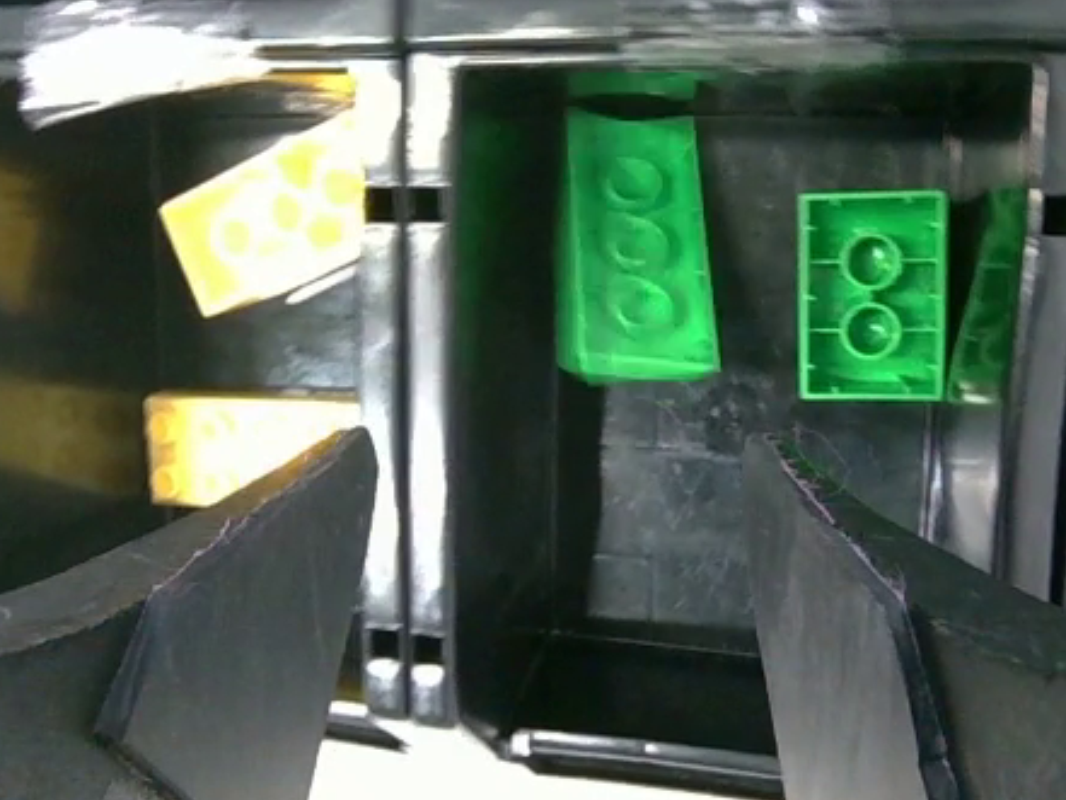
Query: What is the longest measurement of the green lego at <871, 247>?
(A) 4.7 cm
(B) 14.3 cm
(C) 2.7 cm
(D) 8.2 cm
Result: A
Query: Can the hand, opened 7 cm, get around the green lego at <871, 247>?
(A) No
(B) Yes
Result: B
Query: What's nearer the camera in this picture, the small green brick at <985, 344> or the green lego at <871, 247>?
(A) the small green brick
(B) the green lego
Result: A
